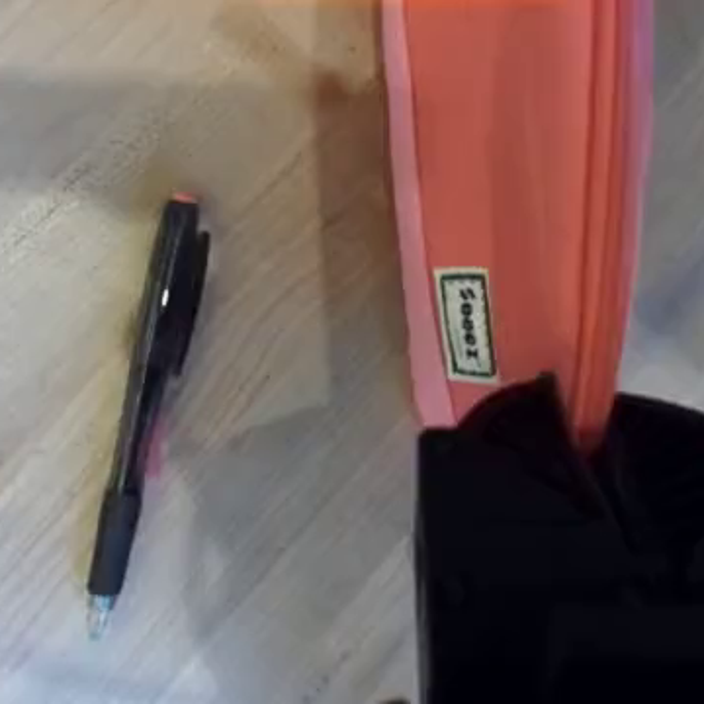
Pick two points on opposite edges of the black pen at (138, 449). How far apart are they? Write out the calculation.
True size ≈ 14.3 cm
Edge pixels: (100, 629), (192, 201)
Size in the image = √((192 - 100)² + (629 - 201)²) = 438 px
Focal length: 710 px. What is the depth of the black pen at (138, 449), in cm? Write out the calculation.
Depth = focal length × true size / size in the image = 710 × 14.3 / 438 = 23.2 cm
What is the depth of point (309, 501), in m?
0.257
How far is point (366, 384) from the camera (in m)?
0.258
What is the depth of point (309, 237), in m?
0.244
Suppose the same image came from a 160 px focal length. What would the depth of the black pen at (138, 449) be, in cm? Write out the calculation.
Depth = focal length × true size / size in the image = 160 × 14.3 / 438 = 5.2 cm
